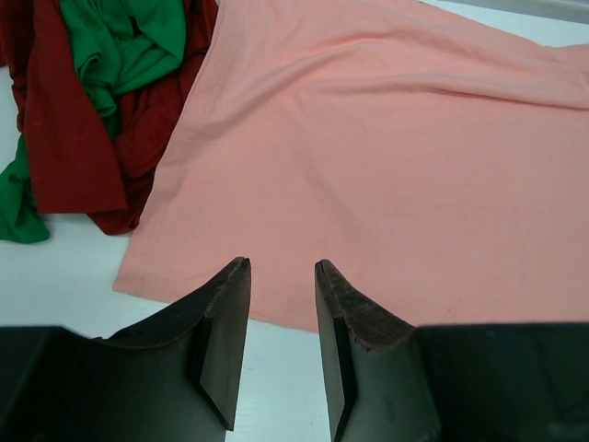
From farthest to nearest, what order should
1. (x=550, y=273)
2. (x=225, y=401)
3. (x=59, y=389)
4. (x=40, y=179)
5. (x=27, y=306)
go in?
1. (x=550, y=273)
2. (x=27, y=306)
3. (x=40, y=179)
4. (x=225, y=401)
5. (x=59, y=389)

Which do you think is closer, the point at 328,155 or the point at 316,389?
the point at 316,389

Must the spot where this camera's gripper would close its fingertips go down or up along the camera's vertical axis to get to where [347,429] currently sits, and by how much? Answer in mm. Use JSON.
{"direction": "down", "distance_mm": 30}

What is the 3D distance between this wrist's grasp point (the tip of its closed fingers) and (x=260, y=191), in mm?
246

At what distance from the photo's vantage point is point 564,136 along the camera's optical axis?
16.98 inches

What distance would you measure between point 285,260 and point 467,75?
12.07 inches

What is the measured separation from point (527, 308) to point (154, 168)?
425 millimetres

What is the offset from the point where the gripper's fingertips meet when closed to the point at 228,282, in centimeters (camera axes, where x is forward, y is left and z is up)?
(-3.7, 1.6, -0.1)

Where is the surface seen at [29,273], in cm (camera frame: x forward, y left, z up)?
(35.5, 26.6, -4.7)

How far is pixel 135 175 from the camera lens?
0.350 m

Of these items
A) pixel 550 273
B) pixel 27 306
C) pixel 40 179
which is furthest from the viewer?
pixel 550 273

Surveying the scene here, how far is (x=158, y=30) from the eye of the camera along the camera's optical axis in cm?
33.1

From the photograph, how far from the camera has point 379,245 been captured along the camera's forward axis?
38.7 centimetres

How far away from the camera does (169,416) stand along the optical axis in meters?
0.066

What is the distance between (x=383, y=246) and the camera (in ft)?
1.270

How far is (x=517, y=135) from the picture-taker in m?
0.425

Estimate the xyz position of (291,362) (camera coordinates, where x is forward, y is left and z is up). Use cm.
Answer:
(36.3, 0.6, -13.7)

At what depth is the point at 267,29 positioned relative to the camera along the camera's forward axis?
41.6cm

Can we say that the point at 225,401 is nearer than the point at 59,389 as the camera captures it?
No

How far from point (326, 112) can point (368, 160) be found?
0.238ft

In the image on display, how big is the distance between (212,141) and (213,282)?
0.987 ft

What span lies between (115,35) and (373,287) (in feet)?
1.157

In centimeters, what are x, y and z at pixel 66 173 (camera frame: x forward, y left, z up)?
(31.9, 20.6, 4.7)

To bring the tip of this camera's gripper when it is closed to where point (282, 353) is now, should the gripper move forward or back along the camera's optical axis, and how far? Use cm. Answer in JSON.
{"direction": "forward", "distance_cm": 21.4}

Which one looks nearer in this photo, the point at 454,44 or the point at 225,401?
the point at 225,401

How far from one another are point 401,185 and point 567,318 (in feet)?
0.773

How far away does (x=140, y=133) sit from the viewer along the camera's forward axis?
0.345 metres
